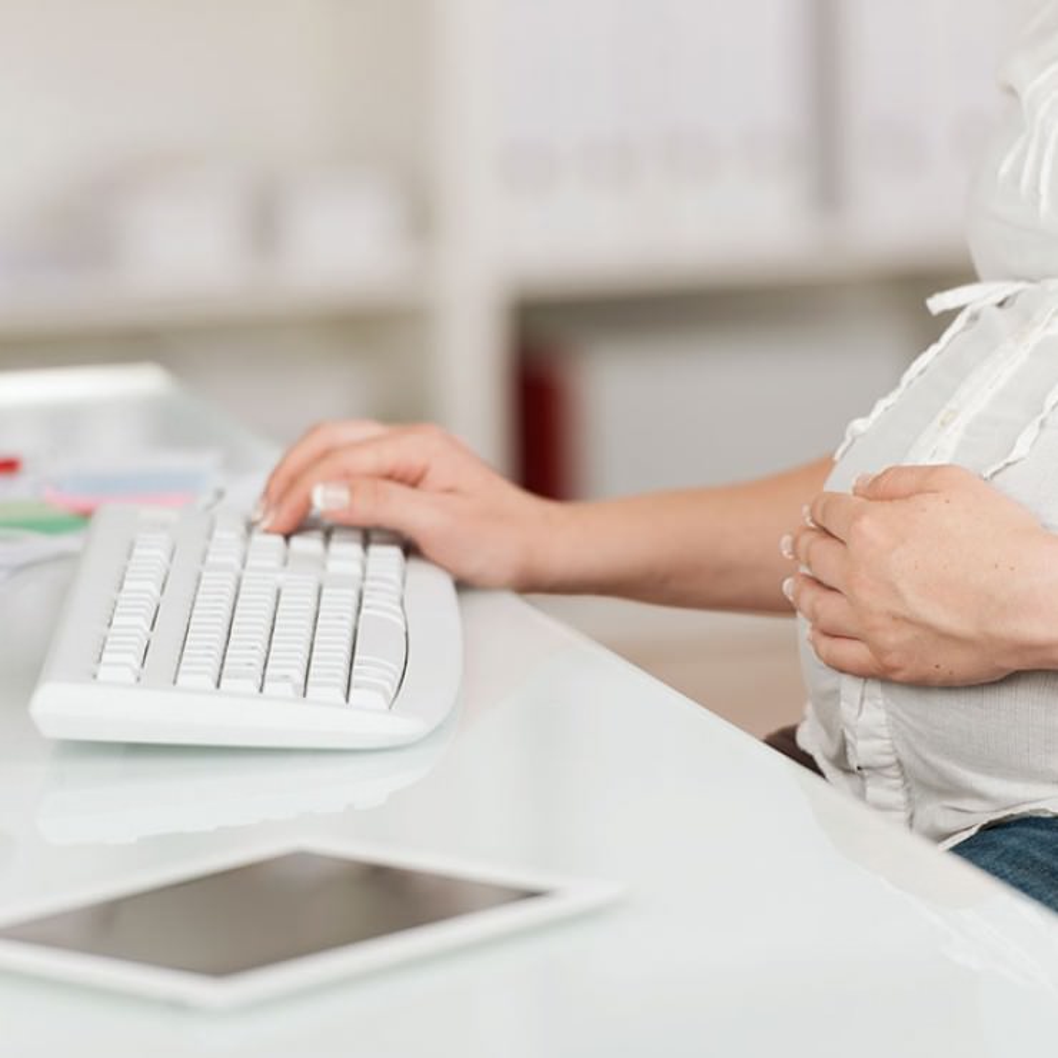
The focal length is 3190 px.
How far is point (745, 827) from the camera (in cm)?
126.5
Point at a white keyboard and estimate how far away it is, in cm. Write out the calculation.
Location: (249, 635)
Edge pixels: (56, 631), (459, 644)
Apparent size = √((459 − 56)² + (644 − 631)²) = 403 px
Actual size ≈ 18.0 cm
Distance from the camera = focal length × actual size / apparent size = 3190 × 18.0 / 403 = 142.5 cm
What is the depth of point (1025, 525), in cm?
146.1
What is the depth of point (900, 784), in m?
1.546
